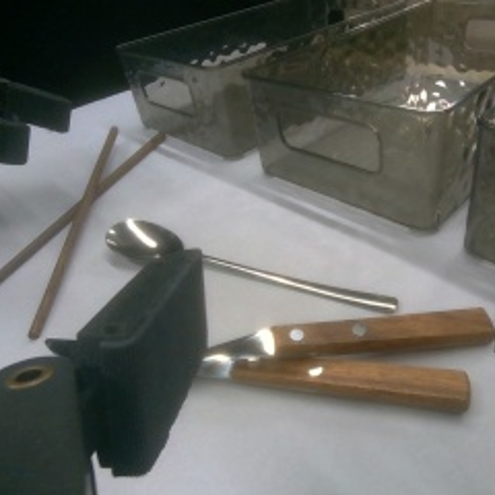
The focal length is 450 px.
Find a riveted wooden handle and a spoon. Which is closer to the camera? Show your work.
Riveted wooden handle: at (419, 386), depth ≈ 17.5 cm
Spoon: at (139, 240), depth ≈ 27.6 cm
Comparison: 17.5 < 27.6
Closer: riveted wooden handle
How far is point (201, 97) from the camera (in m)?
0.35
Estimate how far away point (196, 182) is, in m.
0.35
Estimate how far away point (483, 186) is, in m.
0.22
